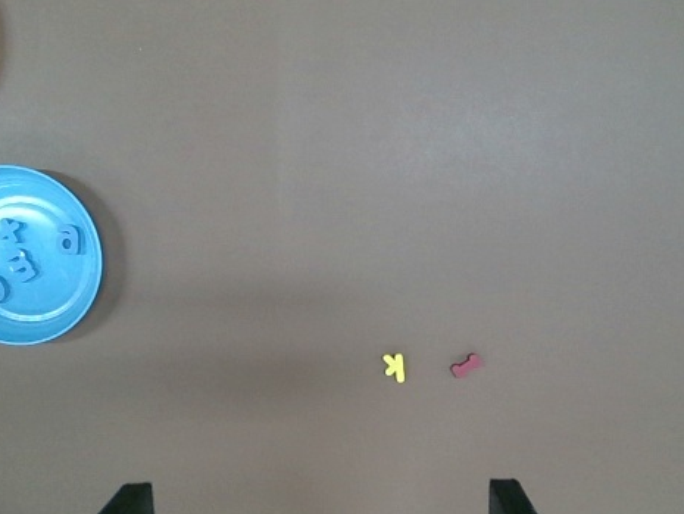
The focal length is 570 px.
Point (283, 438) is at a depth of 26.2 inches.
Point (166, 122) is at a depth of 25.0 inches.
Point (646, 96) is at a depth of 23.9 inches.
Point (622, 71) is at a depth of 23.8 inches.
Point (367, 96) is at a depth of 24.5 inches.
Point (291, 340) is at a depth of 25.7 inches.
